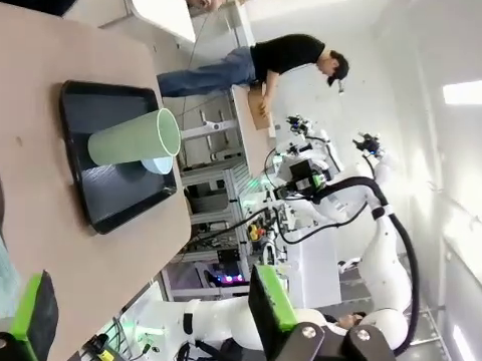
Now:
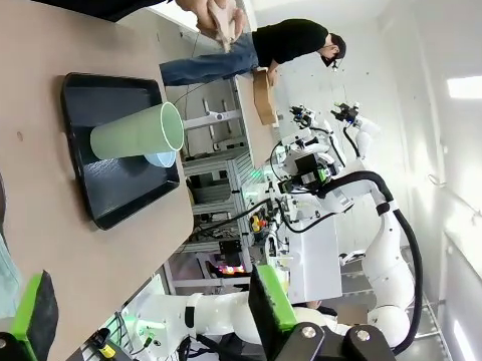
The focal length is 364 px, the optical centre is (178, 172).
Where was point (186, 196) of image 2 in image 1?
[183, 203]
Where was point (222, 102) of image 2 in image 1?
[219, 113]
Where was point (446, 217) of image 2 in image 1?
[444, 223]
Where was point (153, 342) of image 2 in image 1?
[151, 348]
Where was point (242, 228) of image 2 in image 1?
[240, 236]
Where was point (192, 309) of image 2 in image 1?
[190, 315]
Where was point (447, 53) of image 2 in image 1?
[442, 60]
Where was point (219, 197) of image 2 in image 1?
[217, 206]
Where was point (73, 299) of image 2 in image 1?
[71, 302]
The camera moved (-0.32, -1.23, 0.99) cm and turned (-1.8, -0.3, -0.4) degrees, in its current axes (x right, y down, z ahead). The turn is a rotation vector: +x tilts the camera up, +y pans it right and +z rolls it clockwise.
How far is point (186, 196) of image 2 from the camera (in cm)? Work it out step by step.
Same point in image 1: (183, 203)
Lens distortion: small
With the camera's turn undone = (183, 203) rotated by (1.8, 0.3, 0.4) degrees = (185, 192)
Shift in y = 192 - 196 = -4 px, too small to triangulate
Depth by eye ≈ 106.8 cm
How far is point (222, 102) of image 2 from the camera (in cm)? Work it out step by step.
Same point in image 1: (219, 113)
Lens distortion: small
With the camera's turn undone = (219, 113) rotated by (1.8, 0.3, 0.4) degrees = (222, 101)
Shift in y = 101 - 102 = -1 px, too small to triangulate
Depth by eye ≈ 477.0 cm
